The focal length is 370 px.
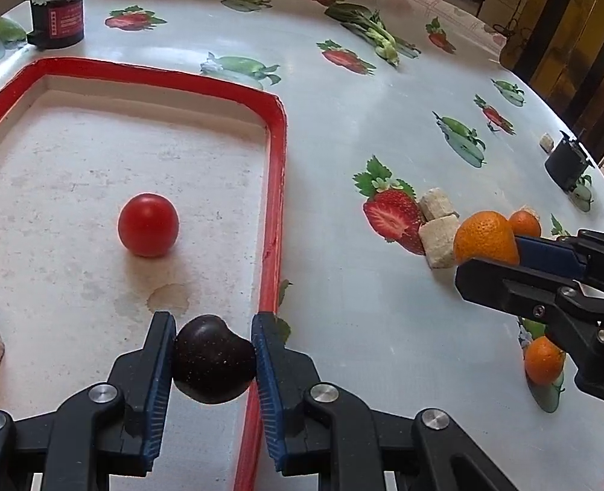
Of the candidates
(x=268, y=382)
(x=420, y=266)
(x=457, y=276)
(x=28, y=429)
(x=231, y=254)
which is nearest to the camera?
(x=28, y=429)

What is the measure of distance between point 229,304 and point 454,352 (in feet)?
0.482

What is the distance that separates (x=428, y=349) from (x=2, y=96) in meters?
0.332

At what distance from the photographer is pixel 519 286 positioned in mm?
124

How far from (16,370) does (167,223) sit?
103mm

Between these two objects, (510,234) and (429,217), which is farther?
(429,217)

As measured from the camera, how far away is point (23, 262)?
0.153 m

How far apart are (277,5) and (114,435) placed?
60.6cm

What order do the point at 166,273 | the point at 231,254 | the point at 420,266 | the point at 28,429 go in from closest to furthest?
the point at 28,429 → the point at 166,273 → the point at 231,254 → the point at 420,266

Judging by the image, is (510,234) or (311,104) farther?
(311,104)

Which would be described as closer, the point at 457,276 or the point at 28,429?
the point at 28,429

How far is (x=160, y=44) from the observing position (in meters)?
0.328

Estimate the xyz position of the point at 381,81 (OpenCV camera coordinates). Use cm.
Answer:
(10.6, -19.6, 42.0)

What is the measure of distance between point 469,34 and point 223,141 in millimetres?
707

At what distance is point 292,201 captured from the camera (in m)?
0.246

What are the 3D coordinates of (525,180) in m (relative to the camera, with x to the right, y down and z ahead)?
(0.292, -0.074, 0.408)

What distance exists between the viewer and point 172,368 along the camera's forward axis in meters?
0.103

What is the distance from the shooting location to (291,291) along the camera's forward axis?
0.205m

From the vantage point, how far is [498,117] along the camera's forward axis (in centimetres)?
51.2

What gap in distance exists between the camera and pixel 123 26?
337 millimetres

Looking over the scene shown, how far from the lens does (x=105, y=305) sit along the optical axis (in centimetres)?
16.0

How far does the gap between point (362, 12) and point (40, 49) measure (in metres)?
0.472

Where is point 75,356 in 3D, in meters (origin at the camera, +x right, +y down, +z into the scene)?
(-0.099, 0.052, 0.140)
